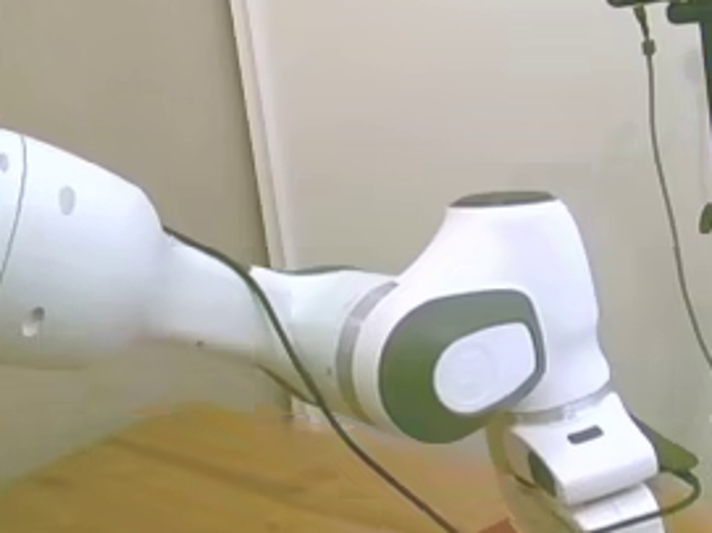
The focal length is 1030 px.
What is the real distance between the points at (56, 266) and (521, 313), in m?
0.26
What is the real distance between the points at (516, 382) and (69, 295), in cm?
26.0
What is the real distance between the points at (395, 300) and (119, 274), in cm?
17.5
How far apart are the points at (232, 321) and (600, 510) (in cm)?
24.5
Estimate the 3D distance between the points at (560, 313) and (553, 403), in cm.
5.6
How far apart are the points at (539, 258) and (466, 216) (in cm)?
5.0
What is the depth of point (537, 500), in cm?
69.7
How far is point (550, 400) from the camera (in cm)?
62.5
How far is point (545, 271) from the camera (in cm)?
60.7
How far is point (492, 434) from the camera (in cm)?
65.9
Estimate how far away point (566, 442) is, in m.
0.62
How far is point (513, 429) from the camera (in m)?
0.64
